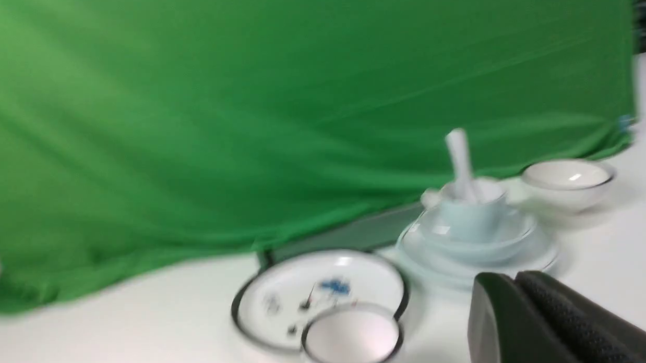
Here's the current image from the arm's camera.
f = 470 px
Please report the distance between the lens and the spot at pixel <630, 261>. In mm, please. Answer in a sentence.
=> The spot at pixel <630, 261> lies at roughly 518 millimetres from the camera.
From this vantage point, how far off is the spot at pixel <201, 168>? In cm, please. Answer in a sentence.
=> The distance from the camera to the spot at pixel <201, 168> is 63.6 centimetres.
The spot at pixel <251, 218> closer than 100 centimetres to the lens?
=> Yep.
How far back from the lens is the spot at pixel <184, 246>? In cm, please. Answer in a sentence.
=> In camera coordinates, the spot at pixel <184, 246> has a depth of 65.7 centimetres.
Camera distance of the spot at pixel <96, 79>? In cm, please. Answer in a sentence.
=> The spot at pixel <96, 79> appears at a camera distance of 58.2 centimetres.
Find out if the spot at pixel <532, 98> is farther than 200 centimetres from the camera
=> Nope.
